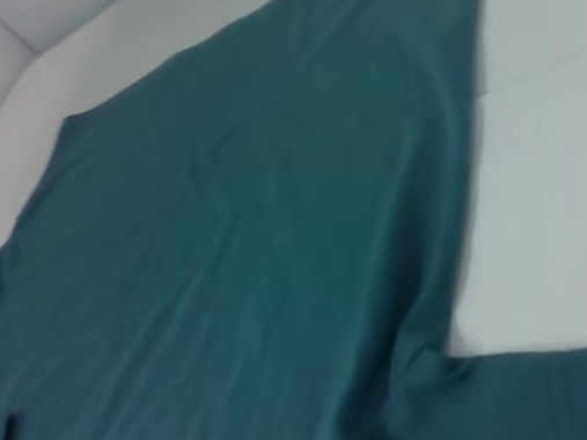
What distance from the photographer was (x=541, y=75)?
37.1cm

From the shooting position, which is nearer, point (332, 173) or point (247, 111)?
point (332, 173)

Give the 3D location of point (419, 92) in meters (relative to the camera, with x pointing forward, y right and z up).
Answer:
(0.428, 0.078, 0.079)

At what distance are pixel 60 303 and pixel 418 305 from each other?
1.107 ft

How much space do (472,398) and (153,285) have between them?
26.9 cm

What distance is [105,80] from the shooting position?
0.882 meters

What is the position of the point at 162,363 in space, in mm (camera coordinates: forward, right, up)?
(423, -77, -84)

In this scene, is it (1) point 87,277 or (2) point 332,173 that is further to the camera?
(1) point 87,277

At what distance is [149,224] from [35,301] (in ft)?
0.413

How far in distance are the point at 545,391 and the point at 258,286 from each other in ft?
0.626

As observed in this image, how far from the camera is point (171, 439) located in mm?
374

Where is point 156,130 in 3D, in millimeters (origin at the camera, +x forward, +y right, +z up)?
(657, -126, 83)

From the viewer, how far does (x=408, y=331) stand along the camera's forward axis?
31.6cm

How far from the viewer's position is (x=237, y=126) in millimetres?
557

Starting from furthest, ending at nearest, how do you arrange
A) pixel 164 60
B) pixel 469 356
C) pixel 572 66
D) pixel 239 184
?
pixel 164 60
pixel 239 184
pixel 572 66
pixel 469 356

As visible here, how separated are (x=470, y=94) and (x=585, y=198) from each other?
116 millimetres

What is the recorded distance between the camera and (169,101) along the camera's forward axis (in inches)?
26.86

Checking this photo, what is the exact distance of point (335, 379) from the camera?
12.76 inches

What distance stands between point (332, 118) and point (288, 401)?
8.23 inches

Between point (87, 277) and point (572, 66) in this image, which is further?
point (87, 277)

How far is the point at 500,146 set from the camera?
1.174ft

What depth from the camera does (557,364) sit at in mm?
262

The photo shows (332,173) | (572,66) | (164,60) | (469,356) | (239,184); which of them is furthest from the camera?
(164,60)
